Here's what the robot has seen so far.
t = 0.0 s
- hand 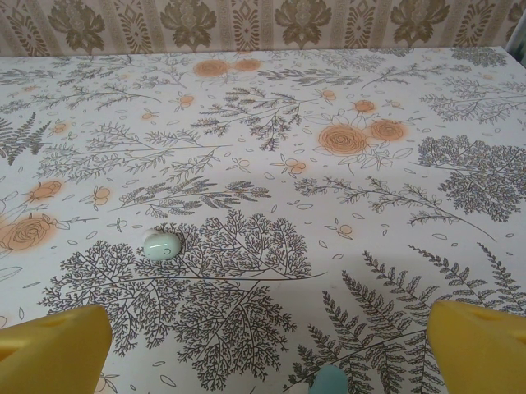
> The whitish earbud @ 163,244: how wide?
Maybe 2.2 centimetres.
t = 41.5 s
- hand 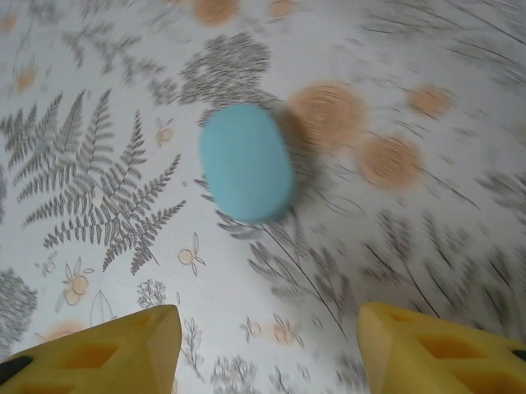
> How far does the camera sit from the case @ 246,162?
Close to 14.9 centimetres.
